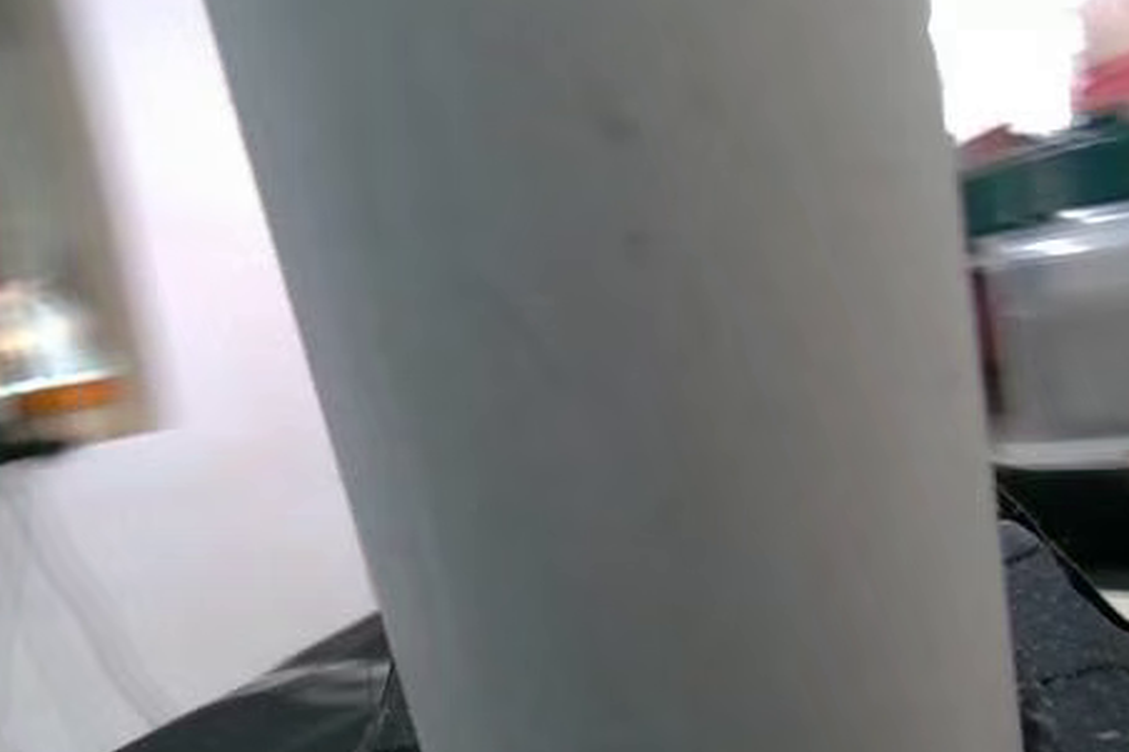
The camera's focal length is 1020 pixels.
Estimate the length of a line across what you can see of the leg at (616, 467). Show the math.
Actual size ≈ 3.8 cm
Edges: (354, 502), (983, 419)
Apparent size = sqrt((983 - 354)^2 + (502 - 419)^2) = 634 px
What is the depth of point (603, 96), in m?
0.049
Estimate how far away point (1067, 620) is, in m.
0.072
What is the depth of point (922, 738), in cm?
5.5
